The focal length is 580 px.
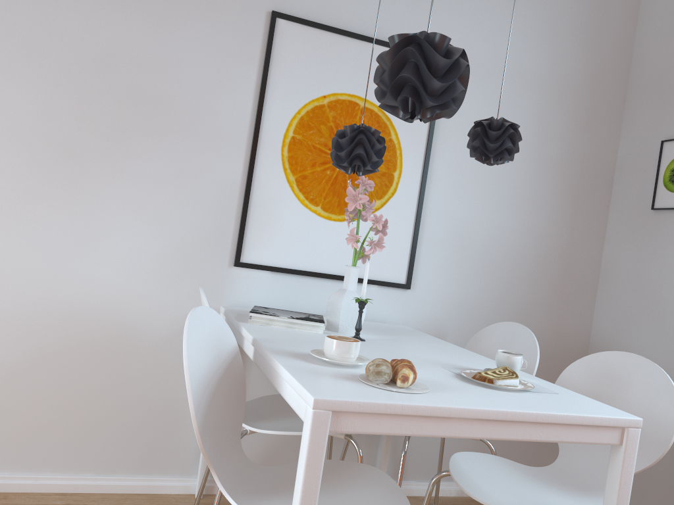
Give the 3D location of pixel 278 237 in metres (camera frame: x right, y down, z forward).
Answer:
(-0.17, -0.03, 2.42)

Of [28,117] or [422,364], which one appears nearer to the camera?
[422,364]

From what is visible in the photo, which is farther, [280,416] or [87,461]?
[87,461]

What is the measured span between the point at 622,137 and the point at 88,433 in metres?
2.81

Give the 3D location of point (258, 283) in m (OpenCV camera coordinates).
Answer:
(-0.25, 0.16, 2.42)

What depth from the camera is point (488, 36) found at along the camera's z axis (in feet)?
8.84

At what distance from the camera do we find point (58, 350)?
220 cm

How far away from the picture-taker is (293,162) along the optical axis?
2.43 m

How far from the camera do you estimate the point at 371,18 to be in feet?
8.25

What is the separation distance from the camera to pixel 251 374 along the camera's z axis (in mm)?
2424

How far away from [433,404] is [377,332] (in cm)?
100

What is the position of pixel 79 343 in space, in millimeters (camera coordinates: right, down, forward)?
(-913, 371, 2217)

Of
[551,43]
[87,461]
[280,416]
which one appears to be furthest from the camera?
[551,43]

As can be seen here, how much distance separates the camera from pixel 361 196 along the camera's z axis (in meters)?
2.10

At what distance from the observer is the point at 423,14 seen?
2588 mm

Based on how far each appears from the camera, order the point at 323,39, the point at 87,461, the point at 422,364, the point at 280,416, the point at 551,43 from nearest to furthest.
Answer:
1. the point at 422,364
2. the point at 280,416
3. the point at 87,461
4. the point at 323,39
5. the point at 551,43

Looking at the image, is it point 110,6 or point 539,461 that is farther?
point 539,461

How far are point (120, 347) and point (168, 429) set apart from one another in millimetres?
385

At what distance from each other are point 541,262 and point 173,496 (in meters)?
1.96

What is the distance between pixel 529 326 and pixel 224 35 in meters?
1.93

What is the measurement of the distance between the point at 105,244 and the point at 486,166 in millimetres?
1708

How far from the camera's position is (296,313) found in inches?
82.7

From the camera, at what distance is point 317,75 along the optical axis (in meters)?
2.44
